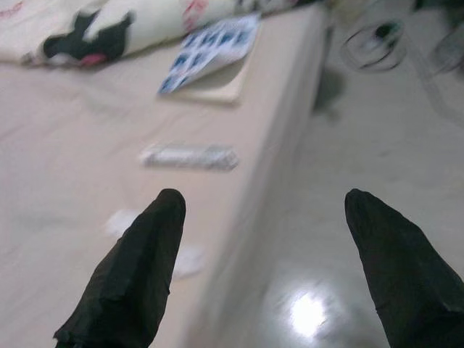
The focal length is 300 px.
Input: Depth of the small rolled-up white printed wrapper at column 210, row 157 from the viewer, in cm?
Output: I'd say 49 cm.
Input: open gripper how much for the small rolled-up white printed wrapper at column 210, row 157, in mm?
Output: That'd be about 40 mm.
